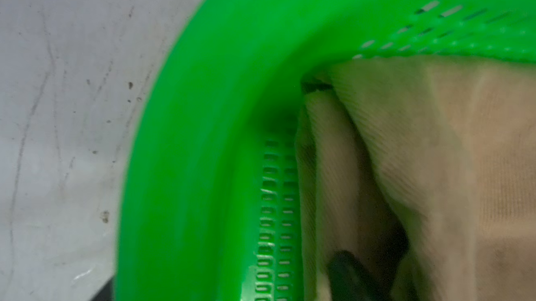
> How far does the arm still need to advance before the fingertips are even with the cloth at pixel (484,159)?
25mm more.
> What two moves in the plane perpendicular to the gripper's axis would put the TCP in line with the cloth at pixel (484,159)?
Go 92mm right and 24mm up.
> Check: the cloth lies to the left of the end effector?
No
